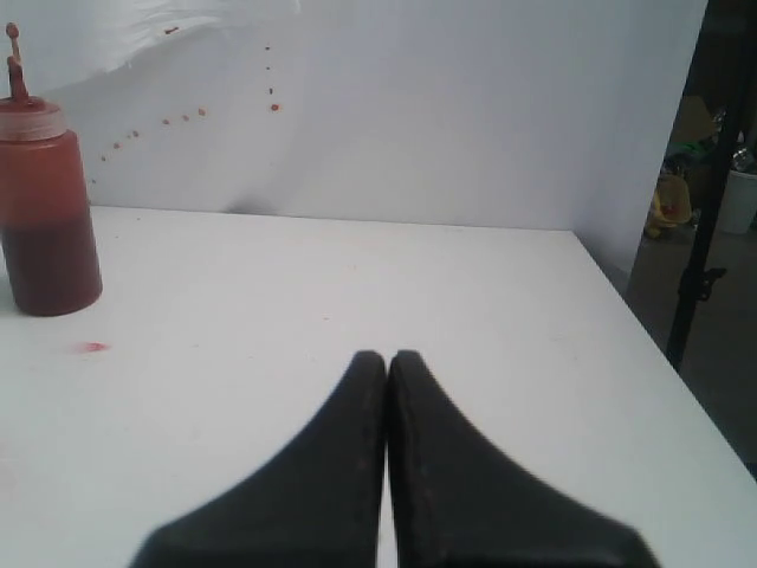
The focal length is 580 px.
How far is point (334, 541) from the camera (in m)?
0.05
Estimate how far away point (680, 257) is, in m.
2.50
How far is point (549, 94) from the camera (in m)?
0.66
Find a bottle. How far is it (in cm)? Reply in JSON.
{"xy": [44, 207], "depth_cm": 46.7}
